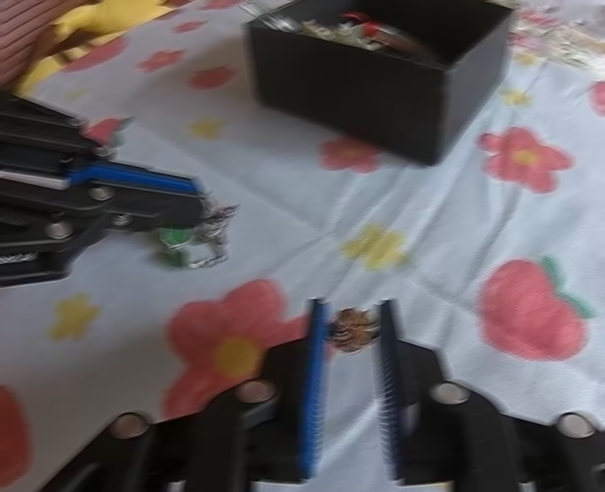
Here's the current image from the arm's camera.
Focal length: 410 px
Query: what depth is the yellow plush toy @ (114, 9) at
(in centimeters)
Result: 58.7cm
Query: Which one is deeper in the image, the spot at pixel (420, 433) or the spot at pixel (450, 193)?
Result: the spot at pixel (450, 193)
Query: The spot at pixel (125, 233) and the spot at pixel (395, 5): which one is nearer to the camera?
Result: the spot at pixel (125, 233)
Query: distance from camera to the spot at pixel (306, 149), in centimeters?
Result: 21.9cm
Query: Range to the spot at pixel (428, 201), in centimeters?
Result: 18.6cm
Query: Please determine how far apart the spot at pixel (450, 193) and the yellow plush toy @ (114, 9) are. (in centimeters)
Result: 69.2cm
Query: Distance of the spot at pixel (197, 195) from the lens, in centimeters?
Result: 16.9cm
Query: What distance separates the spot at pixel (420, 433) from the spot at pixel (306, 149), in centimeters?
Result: 17.3cm
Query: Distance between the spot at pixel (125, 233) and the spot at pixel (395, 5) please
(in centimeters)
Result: 24.1cm
